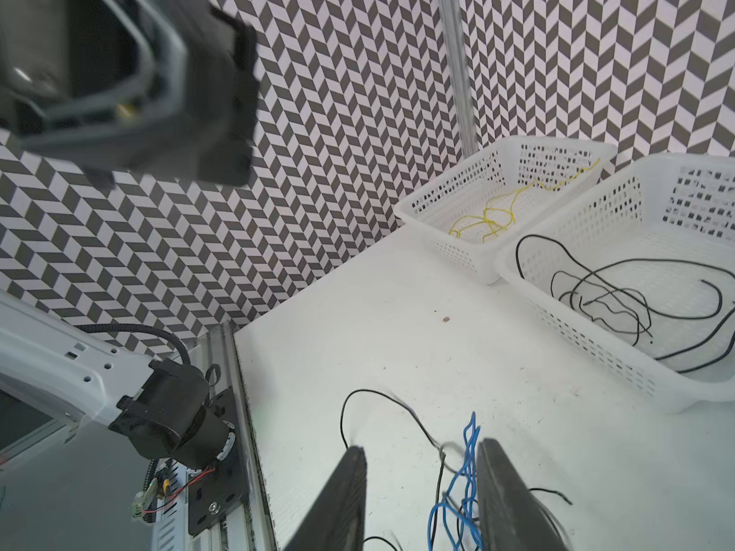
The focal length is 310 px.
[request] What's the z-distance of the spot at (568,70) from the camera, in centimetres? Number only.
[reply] 51.1
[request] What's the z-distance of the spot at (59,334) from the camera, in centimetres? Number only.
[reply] 35.0
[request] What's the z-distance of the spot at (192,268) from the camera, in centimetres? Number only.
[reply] 67.6
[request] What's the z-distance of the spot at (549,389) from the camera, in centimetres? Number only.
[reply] 36.0
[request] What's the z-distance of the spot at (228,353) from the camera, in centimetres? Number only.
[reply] 64.4
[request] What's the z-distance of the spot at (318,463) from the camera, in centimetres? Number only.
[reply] 40.7
